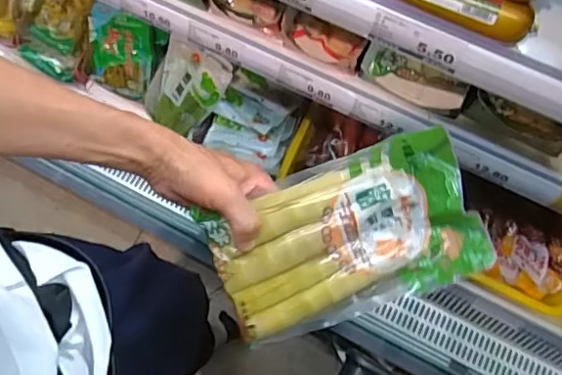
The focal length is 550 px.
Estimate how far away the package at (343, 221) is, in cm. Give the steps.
Opposite edges: (217, 276), (462, 186)
True size ≈ 22.2 cm
Apparent size = sqrt((462 - 217)^2 + (276 - 186)^2) = 261 px
Distance = focal length * true size / apparent size = 550 * 22.2 / 261 = 46.8 cm
